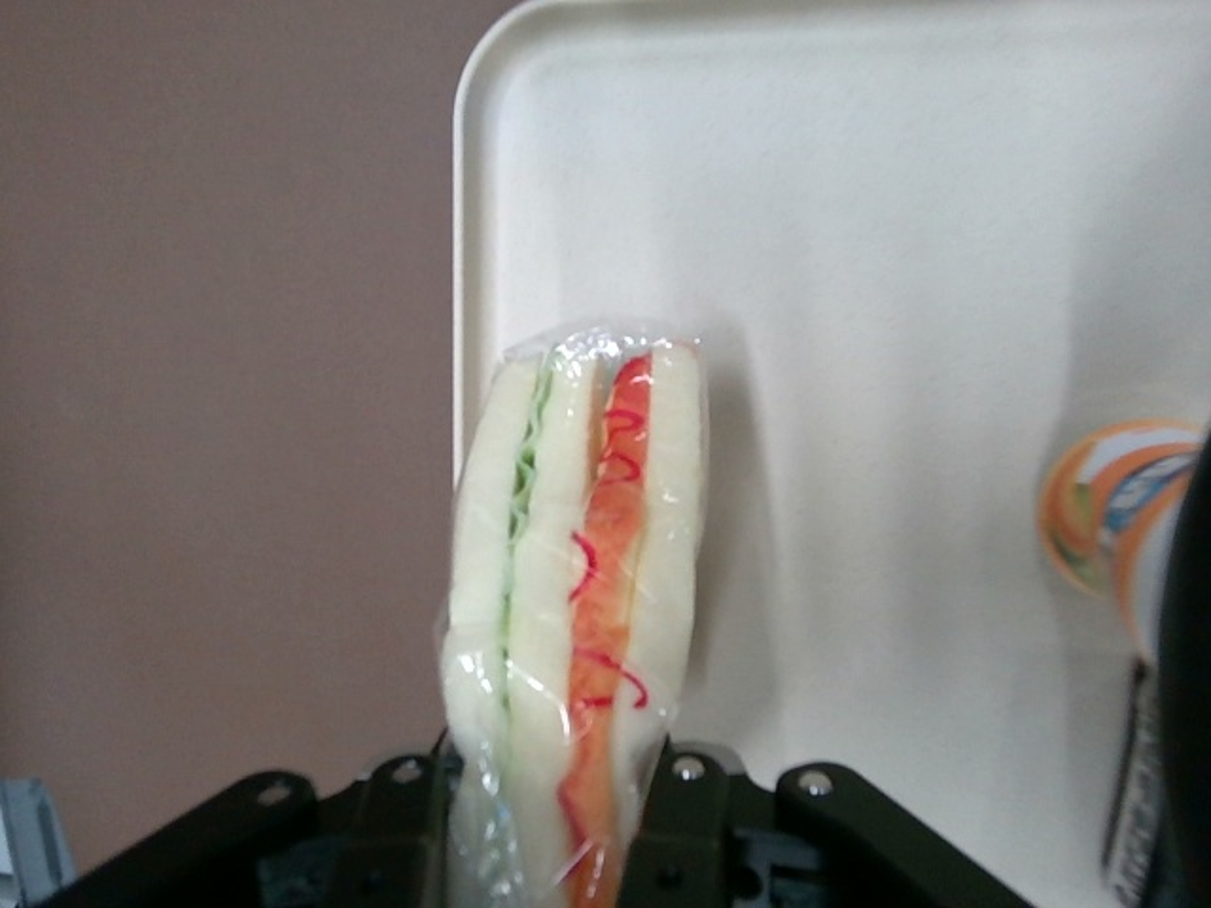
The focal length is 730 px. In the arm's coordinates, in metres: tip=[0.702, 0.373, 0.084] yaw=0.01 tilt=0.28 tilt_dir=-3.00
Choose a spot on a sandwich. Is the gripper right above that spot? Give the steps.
Sandwich: at (570, 627)
Where the gripper would land: (568, 705)
Offset right in the picture ≈ 0.009 m
Offset up in the picture ≈ 0.028 m
Picture right, in the arm's axes = (cos(yaw), sin(yaw)) = (cos(0.01), sin(0.01)) = (1.000, 0.010)
Picture up, in the arm's axes = (-sin(yaw), cos(yaw)) = (-0.010, 1.000)
Move = offset right × picture right + offset up × picture up = 0.009 × (1.000, 0.010) + 0.028 × (-0.010, 1.000) = (0.009, 0.028) m
Goal = tip + move = (0.702, 0.373) + (0.009, 0.028) = (0.711, 0.401) m
Distance to move = √(0.009² + 0.028²) = 0.029 m
Lined up (within 0.02 m)? 0.029 ≥ 0.02, so no
